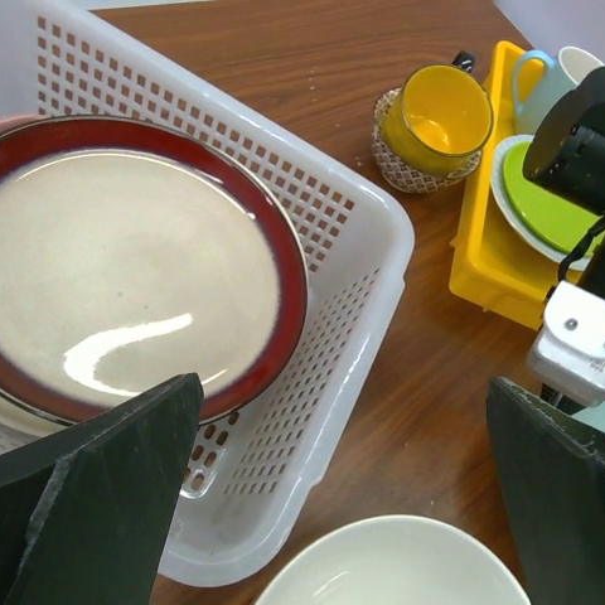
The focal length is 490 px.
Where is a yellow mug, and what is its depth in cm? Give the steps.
Location: (437, 125)
Opposite edges: (401, 157), (476, 81)
Apparent span = sqrt((476 - 401)^2 + (157 - 81)^2) = 107 px
True span: about 9.8 cm
Depth = focal length * true span / apparent span = 490 * 9.8 / 107 = 44.9 cm
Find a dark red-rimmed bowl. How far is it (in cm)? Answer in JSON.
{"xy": [14, 148], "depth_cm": 26.9}
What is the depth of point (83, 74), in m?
0.344
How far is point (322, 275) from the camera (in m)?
0.399
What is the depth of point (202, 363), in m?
0.284
